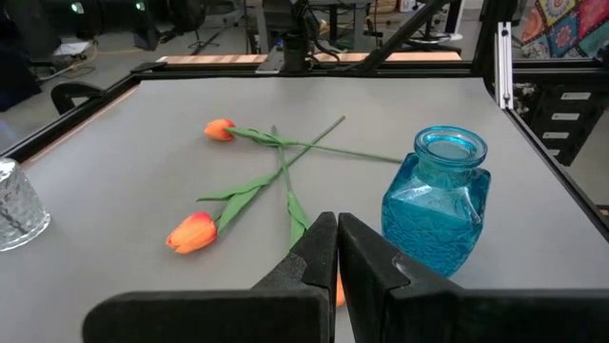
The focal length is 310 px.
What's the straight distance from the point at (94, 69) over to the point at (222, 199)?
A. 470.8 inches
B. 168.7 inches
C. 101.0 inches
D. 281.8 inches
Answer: B
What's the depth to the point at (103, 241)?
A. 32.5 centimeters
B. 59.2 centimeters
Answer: A
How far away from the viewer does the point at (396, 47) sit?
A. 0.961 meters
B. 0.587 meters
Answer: B
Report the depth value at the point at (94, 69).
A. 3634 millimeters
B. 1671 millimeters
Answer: A
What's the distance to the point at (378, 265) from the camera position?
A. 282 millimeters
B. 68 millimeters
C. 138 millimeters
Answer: B
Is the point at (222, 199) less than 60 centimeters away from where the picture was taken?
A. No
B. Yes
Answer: B
